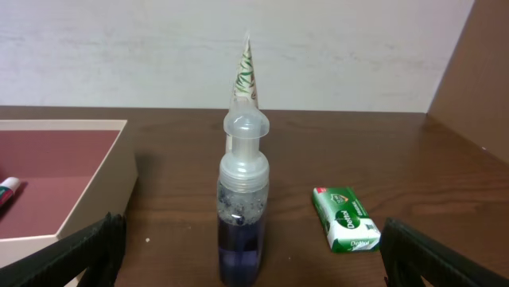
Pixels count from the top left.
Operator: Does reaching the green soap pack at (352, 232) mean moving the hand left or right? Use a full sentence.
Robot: The lateral correction needed for the green soap pack at (352, 232) is to the right.
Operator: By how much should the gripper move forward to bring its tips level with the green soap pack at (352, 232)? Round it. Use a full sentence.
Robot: Looking down the gripper's axis, the fingertips are behind the green soap pack at (352, 232) by 14 centimetres.
